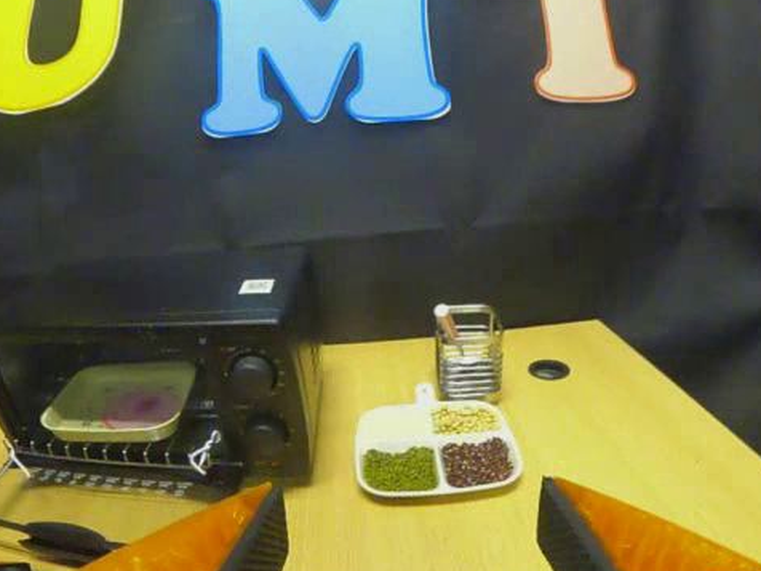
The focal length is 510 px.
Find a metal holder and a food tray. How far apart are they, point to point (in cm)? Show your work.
Metal holder: pixel (467, 354), depth ≈ 58.3 cm
Food tray: pixel (395, 426), depth ≈ 53.0 cm
Gap across the image ≈ 11.5 cm
Depth gap = 58.3 − 53.0 = 5.3 cm
Distance = √(gap across the image² + depth gap²) = √(11.5² + 5.3²) = 12.7 cm
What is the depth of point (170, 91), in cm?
62.2
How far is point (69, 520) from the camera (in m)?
0.332
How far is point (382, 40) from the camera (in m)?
0.629
